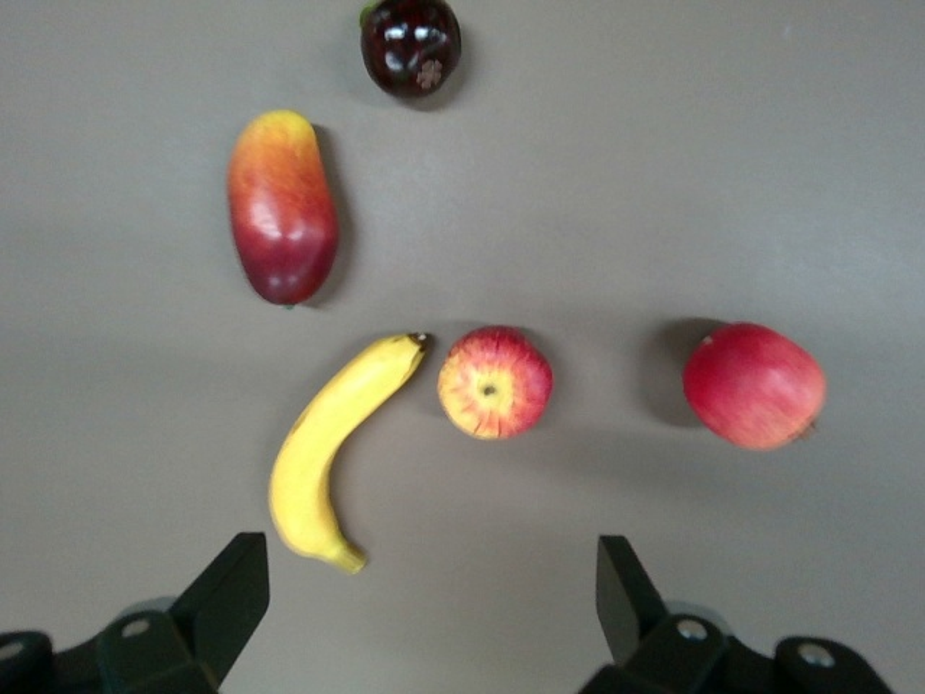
Would tapping the banana from the right move it closer to the middle of the image? Answer in JSON.
Answer: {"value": "no"}
If this photo were rotated a quarter turn counterclockwise, would the banana end up below or above the apple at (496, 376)? Answer in JSON.
Answer: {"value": "below"}
Trimming the picture strip by strip from its top, does the apple survive longer than the banana? Answer in JSON.
Answer: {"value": "no"}
